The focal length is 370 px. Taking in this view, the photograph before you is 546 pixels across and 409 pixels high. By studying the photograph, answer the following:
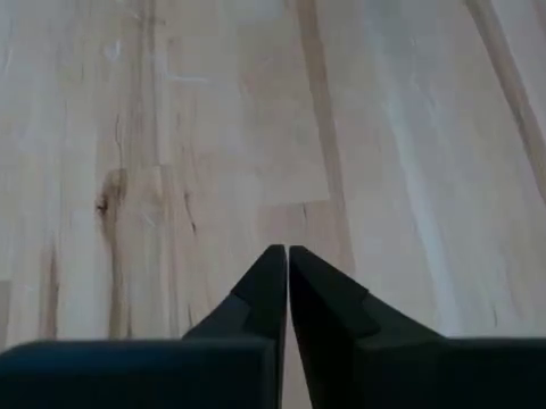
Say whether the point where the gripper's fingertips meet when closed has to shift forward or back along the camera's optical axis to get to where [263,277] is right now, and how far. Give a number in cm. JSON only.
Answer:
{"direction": "back", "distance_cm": 2.9}

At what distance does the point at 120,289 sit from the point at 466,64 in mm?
250

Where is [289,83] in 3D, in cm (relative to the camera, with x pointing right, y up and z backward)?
(1.0, 7.6, -23.2)

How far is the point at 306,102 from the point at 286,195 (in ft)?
0.204

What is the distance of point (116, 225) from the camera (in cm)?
19.9

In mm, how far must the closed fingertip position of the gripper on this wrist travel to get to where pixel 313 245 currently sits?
93

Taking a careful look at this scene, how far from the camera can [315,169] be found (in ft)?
0.703

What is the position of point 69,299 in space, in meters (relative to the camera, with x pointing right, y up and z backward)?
(-0.107, -0.050, -0.186)

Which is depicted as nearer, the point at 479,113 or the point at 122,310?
the point at 122,310

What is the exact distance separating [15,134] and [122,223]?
0.091 metres

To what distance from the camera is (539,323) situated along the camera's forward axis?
0.636ft

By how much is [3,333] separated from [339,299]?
0.192 meters

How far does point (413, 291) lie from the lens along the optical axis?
0.196 metres

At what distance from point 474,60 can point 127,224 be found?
0.238m

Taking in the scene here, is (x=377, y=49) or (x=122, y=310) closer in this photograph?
(x=122, y=310)

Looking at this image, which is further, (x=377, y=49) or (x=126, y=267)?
(x=377, y=49)

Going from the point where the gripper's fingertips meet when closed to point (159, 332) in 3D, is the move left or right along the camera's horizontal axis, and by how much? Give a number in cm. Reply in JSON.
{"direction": "left", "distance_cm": 6.2}

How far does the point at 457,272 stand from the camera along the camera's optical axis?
20.0cm

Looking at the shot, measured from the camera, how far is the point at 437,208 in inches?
8.28

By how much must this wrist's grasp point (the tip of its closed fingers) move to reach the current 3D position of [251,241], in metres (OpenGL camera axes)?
(-0.016, -0.001, -0.091)

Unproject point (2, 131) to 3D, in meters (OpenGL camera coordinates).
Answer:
(-0.165, 0.045, -0.214)

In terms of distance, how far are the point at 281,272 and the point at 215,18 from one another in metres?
0.218

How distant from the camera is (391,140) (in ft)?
0.729

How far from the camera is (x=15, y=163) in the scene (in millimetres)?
208

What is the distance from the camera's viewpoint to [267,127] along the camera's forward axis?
22.2 centimetres
